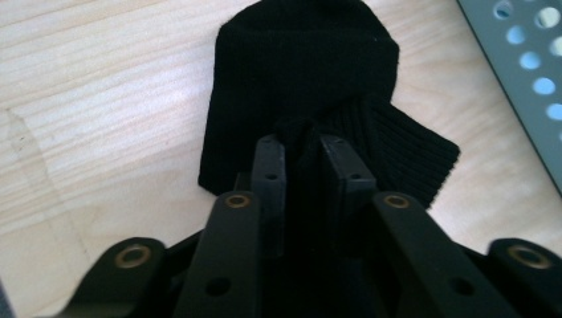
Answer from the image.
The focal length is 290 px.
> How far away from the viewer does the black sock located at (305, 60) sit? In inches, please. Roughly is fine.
5
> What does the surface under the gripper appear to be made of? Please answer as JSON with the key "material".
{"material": "wood"}
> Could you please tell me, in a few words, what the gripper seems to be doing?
Grasping a dark fabric item
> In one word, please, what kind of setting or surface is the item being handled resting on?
Tabletop
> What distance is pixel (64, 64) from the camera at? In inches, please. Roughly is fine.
6
